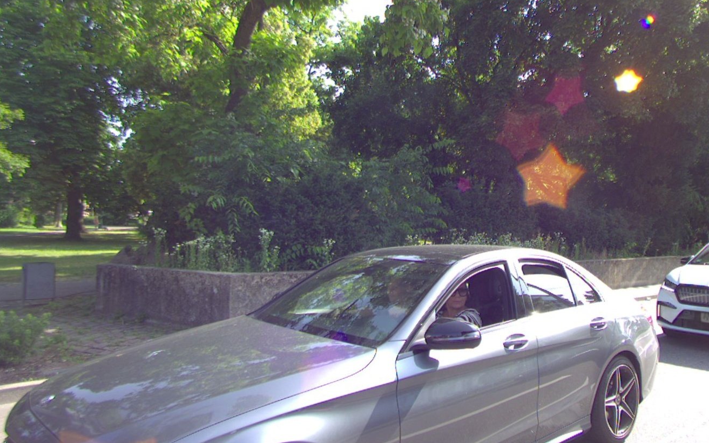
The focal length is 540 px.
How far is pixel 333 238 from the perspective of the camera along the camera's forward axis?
31.3 ft

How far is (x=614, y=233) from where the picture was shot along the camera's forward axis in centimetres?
1554

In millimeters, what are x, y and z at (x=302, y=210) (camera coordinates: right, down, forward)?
(-881, -172, 9244)

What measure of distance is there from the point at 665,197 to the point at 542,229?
5.97m

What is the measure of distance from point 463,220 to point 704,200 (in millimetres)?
13772

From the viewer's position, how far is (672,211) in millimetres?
18183

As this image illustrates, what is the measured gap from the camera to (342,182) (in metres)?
9.74

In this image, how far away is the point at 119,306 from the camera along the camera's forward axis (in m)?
8.16

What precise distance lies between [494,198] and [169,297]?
8.20m

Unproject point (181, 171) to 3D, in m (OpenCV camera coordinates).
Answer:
(-3.49, -0.98, 11.23)

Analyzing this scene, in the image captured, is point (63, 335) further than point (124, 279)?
No

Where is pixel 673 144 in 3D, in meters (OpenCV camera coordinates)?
(11.55, -2.69, 18.64)

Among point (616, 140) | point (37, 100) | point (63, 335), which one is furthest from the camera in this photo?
point (37, 100)

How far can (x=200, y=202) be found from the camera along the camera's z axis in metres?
8.95

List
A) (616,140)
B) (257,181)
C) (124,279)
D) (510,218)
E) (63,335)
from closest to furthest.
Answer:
(63,335) < (124,279) < (257,181) < (510,218) < (616,140)

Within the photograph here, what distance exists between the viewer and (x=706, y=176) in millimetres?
21131

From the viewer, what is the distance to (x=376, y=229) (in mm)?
10747

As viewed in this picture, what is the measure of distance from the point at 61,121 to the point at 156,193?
26123 mm

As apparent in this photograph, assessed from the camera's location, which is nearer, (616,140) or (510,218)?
(510,218)

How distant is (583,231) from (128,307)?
1203 centimetres

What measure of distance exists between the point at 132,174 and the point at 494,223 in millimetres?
16238

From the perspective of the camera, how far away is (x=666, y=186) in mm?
17688

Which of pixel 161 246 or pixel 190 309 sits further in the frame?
pixel 161 246
